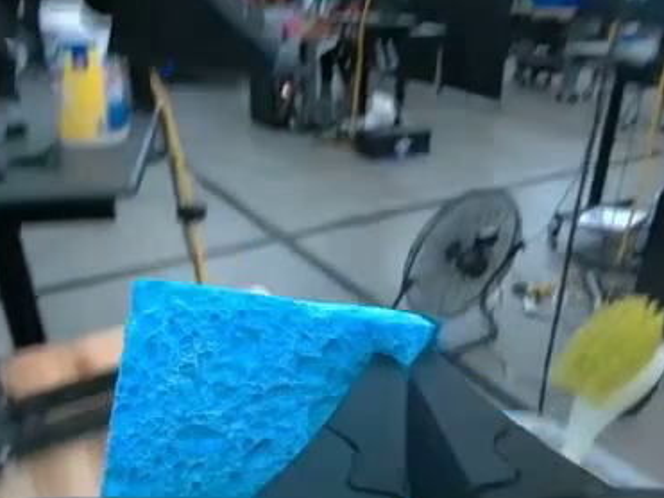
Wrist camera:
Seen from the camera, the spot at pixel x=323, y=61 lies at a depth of 5.05 metres.
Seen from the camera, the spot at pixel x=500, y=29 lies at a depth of 5.20 metres.
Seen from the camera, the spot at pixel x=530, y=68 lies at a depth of 6.26 metres.
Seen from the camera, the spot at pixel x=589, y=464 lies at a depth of 0.34 metres.
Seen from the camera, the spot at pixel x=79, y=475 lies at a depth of 0.52 metres.
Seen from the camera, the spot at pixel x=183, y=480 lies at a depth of 0.11 metres.
